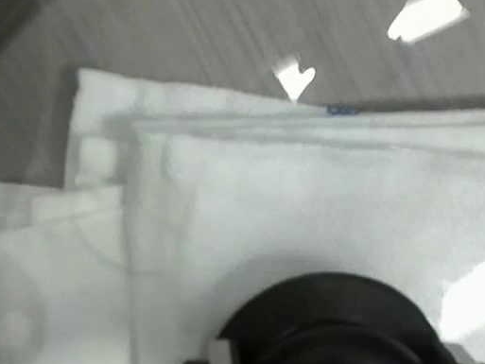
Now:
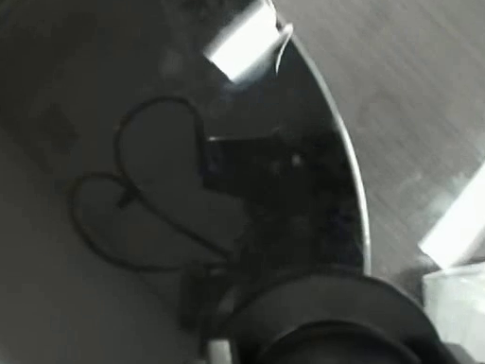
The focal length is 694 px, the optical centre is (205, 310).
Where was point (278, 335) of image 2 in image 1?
moved
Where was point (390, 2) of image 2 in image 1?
out of view
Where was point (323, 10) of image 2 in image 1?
out of view
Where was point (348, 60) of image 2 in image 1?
out of view
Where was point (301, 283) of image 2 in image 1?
moved
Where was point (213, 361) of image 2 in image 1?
on the gripper
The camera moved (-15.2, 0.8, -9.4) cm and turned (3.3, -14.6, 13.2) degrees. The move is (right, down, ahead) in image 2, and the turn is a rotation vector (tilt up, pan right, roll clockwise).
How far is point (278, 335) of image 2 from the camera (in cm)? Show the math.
Match in image 1: it moved, so can't triangulate
Depth by eye ≈ 15.9 cm
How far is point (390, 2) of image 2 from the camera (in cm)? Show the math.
Match in image 1: out of view, so can't triangulate
Depth by eye ≈ 28.6 cm
